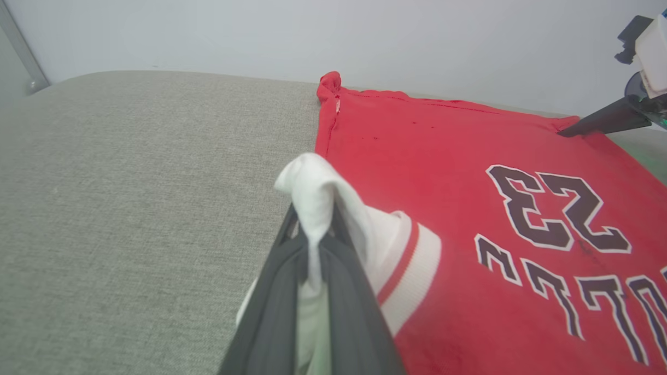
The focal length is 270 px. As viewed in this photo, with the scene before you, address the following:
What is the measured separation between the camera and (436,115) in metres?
0.31

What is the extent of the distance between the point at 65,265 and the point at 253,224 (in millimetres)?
105

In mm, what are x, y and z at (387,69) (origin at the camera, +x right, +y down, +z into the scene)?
(107, -236, 528)

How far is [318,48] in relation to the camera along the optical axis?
50.5 cm

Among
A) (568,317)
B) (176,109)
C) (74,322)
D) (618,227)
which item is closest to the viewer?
(74,322)

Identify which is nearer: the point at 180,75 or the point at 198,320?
the point at 198,320

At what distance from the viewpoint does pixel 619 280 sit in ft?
0.54

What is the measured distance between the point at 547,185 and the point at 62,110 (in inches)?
18.63

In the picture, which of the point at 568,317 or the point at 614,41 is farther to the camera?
the point at 614,41

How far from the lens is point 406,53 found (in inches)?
19.95

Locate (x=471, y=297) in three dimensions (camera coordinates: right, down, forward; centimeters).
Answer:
(7.5, 6.0, 14.8)

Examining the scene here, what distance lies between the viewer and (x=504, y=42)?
19.26 inches

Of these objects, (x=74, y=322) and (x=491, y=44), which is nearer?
(x=74, y=322)

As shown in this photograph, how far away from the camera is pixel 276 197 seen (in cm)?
18.7

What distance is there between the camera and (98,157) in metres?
0.20

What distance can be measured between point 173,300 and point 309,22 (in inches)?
19.58

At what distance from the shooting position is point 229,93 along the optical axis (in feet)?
1.02

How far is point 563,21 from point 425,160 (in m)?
0.49

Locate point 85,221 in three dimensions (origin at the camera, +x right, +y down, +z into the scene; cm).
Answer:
(-15.7, 2.2, 16.0)

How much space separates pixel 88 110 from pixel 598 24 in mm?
795

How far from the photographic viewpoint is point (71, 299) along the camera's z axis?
12.8cm

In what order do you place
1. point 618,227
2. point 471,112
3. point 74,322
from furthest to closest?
1. point 471,112
2. point 618,227
3. point 74,322

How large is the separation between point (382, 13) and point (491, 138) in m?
0.33
